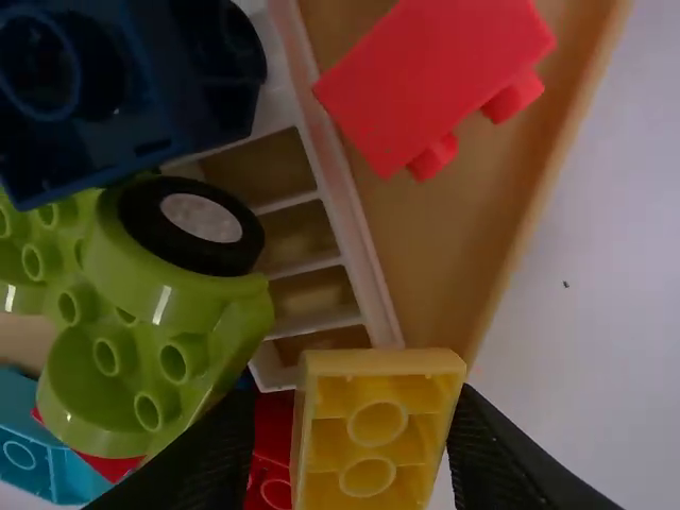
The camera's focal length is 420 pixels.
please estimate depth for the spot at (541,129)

8.8 cm.

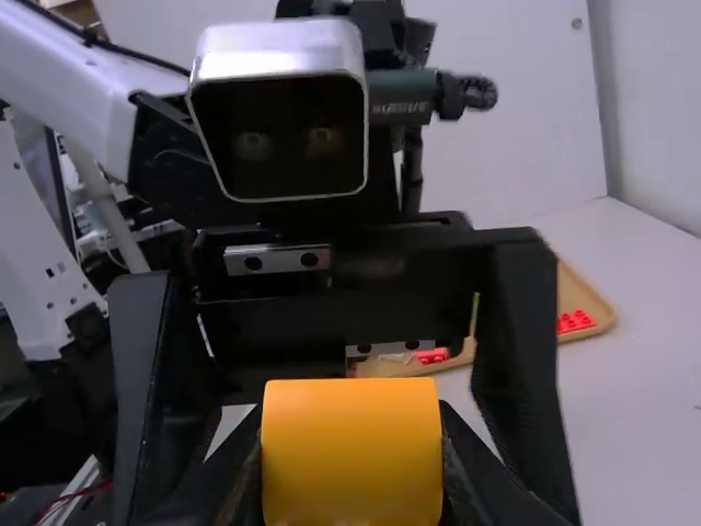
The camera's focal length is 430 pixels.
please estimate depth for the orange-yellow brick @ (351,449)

7.4 cm.

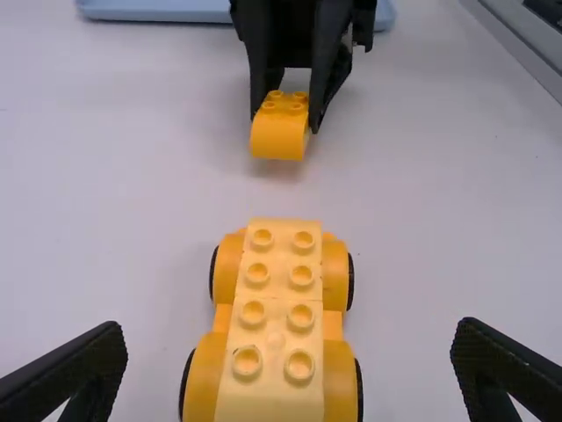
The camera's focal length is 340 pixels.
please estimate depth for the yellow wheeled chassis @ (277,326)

11.4 cm.

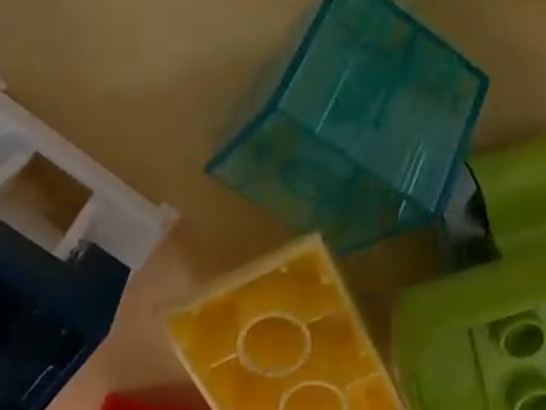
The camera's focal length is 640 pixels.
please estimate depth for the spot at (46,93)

11.9 cm.

